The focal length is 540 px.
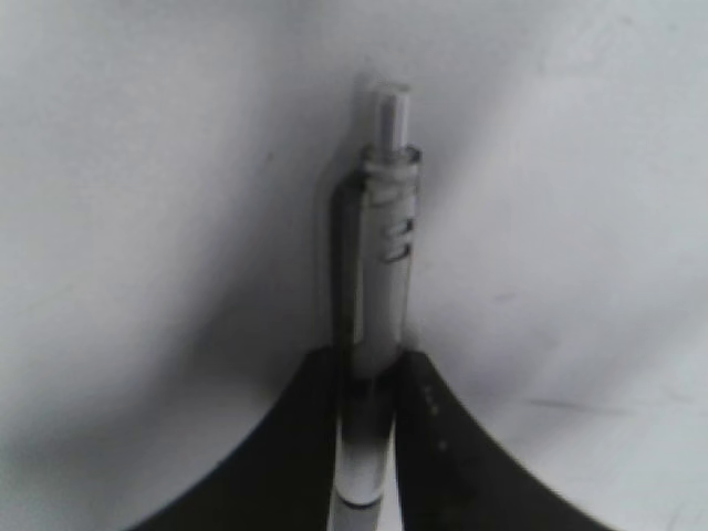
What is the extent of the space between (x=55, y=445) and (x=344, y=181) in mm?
86

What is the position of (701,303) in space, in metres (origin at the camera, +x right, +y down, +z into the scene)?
(0.078, 0.013, 0.123)

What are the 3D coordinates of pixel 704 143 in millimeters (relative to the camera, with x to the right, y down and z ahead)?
(67, -19, 104)

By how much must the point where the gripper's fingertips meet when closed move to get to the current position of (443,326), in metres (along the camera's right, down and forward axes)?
(0.017, -0.014, -0.003)

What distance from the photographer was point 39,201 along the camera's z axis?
0.094 meters

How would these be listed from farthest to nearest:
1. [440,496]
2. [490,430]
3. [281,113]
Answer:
[490,430]
[281,113]
[440,496]

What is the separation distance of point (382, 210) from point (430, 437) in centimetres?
3.9

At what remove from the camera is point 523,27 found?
9.1 cm

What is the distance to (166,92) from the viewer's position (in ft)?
0.289

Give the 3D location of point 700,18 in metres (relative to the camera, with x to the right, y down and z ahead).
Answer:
(0.059, -0.039, 0.094)

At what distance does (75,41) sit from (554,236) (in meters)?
0.092

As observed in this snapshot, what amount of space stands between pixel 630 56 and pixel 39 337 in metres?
0.120

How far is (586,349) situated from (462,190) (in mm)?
52

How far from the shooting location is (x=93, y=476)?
12.5cm

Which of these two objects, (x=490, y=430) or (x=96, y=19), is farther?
(x=490, y=430)

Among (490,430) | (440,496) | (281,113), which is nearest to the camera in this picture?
(440,496)

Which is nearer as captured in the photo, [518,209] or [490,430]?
[518,209]

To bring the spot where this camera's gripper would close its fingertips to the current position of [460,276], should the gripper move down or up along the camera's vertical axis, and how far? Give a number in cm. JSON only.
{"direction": "up", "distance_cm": 2.5}

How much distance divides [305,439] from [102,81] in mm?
64

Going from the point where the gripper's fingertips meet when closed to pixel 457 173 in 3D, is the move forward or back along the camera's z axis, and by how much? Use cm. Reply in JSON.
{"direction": "back", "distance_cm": 1.9}

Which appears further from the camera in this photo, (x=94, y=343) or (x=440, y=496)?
(x=94, y=343)

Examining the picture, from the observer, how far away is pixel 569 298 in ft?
0.387

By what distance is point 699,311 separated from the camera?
0.406 feet

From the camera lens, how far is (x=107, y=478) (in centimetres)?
12.6

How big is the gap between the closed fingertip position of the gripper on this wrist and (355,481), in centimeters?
2.3

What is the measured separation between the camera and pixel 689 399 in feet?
0.449

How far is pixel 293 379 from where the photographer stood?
0.102 m
